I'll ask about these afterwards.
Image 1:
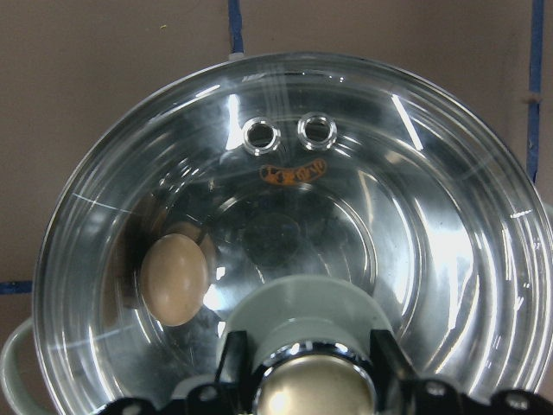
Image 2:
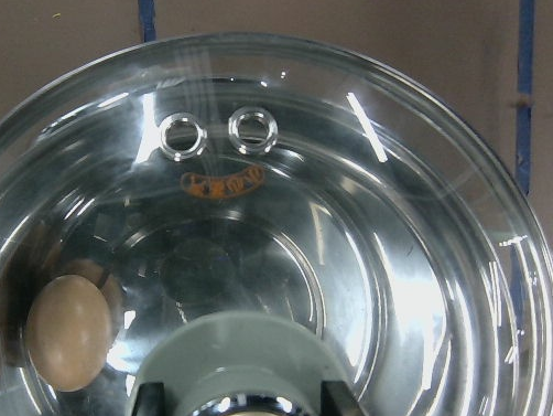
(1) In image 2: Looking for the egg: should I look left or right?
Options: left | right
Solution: left
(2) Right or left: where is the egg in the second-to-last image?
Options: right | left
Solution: left
